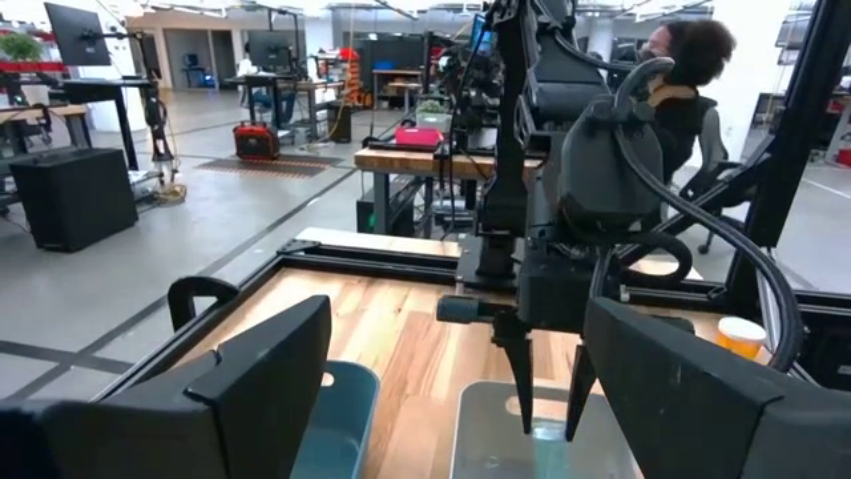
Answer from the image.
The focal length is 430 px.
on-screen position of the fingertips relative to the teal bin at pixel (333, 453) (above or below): above
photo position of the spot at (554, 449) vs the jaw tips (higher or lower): lower
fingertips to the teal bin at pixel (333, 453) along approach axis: 0.208 meters
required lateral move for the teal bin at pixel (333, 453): left
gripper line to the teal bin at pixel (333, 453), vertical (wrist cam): down by 0.261 meters
